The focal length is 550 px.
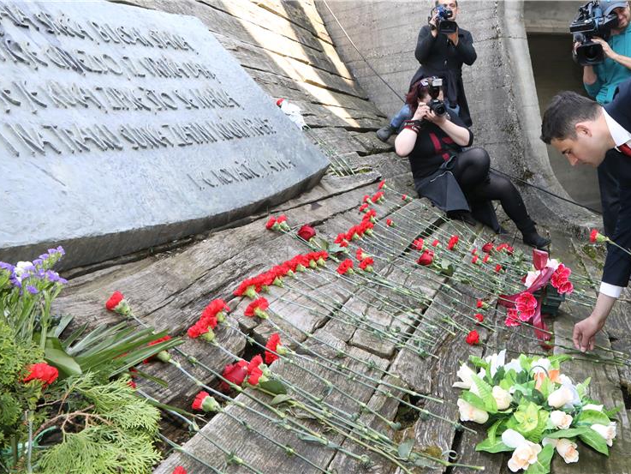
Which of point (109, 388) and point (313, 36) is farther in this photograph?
point (313, 36)

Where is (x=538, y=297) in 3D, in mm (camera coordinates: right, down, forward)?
(1043, 280, 2609)

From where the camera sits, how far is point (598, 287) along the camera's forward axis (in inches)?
129

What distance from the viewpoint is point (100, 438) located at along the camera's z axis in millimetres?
1059

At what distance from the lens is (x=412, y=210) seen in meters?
3.81

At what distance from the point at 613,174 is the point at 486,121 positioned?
11.2 ft

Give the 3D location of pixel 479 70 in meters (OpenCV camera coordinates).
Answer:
(1.58, -1.60, 5.39)

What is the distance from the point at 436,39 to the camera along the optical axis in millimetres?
4524

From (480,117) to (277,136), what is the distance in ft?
9.68

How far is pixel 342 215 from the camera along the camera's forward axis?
3.21 metres

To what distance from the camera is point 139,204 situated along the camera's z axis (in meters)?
1.99

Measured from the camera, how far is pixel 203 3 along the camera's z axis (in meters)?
4.04

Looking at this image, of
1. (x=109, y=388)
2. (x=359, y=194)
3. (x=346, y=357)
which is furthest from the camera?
(x=359, y=194)

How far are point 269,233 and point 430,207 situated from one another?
5.77ft

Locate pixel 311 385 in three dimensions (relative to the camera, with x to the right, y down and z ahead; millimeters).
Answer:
(-13, 446, 1667)

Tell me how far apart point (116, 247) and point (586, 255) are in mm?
3560

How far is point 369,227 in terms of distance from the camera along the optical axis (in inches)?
119

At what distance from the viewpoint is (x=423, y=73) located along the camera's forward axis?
4608mm

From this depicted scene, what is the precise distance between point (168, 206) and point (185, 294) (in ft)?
1.35

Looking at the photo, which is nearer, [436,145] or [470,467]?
[470,467]

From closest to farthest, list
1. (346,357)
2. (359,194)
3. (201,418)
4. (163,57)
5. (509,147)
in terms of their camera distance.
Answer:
(201,418)
(346,357)
(163,57)
(359,194)
(509,147)

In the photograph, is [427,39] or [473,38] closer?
[427,39]

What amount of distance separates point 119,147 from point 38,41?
52 centimetres
